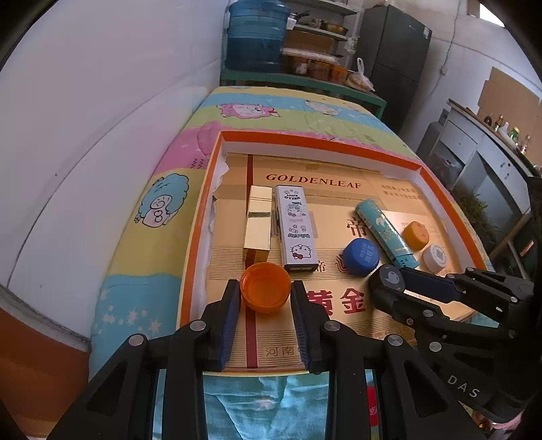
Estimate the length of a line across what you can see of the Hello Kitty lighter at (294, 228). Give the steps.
True size ≈ 2.6 cm
Opposite edges: (280, 230), (312, 226)
Size in pixels = √((312 − 280)² + (230 − 226)²) = 32 px
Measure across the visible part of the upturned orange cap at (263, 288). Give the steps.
True size ≈ 3.2 cm
Opposite edges: (256, 312), (272, 263)
Size in pixels = √((272 − 256)² + (312 − 263)²) = 52 px
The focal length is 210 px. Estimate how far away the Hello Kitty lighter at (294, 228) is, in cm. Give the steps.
Depth = focal length × true size ÷ size in pixels = 210 × 2.6 ÷ 32 = 17.1 cm
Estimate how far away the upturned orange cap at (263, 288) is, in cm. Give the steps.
Depth = focal length × true size ÷ size in pixels = 210 × 3.2 ÷ 52 = 12.9 cm
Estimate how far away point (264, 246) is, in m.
0.140
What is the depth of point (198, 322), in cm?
8.0
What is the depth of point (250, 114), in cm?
35.1
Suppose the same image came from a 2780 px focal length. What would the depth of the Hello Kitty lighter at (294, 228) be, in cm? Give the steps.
Depth = focal length × true size ÷ size in pixels = 2780 × 2.6 ÷ 32 = 225.9 cm
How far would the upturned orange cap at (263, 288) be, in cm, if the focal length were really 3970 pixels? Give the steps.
Depth = focal length × true size ÷ size in pixels = 3970 × 3.2 ÷ 52 = 244.3 cm
